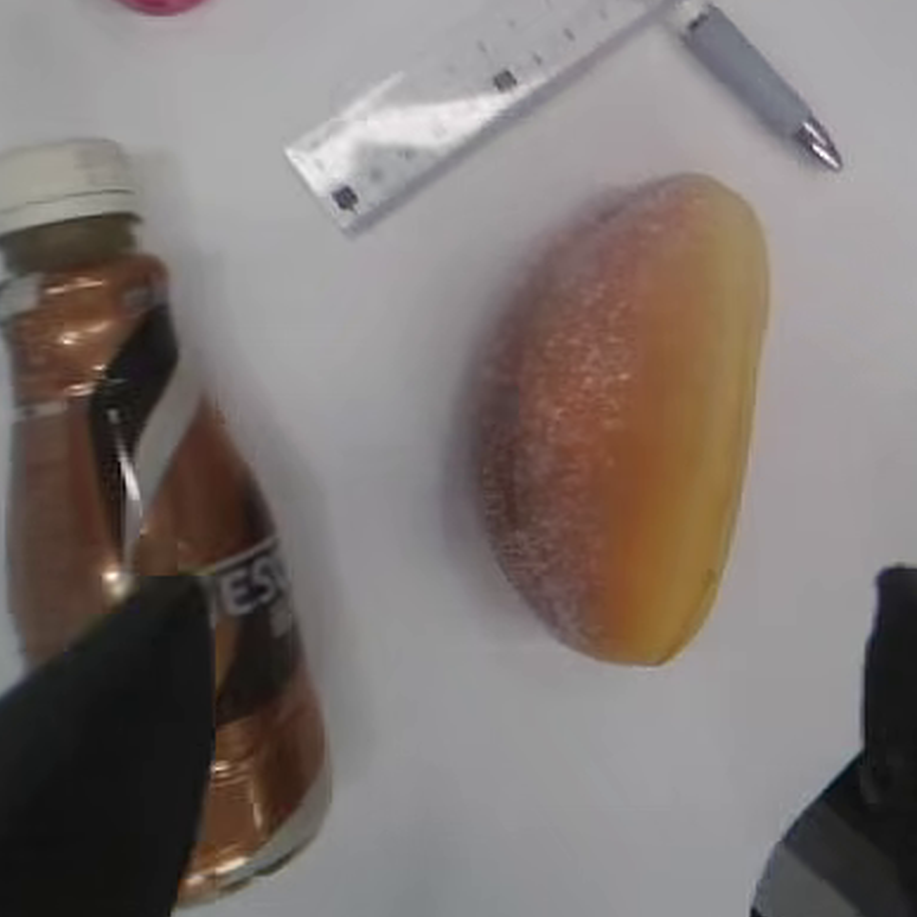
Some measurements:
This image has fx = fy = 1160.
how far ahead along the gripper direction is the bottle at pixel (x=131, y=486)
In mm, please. Approx. 113 mm.
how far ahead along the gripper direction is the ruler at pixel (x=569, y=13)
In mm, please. Approx. 204 mm.
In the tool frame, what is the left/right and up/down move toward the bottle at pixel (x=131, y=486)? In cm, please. Left by 8.3 cm and down by 4.0 cm.
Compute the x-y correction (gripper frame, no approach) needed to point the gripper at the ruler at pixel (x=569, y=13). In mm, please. Right by 9 mm and up by 46 mm.
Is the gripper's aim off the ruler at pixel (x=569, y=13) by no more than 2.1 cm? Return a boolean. False
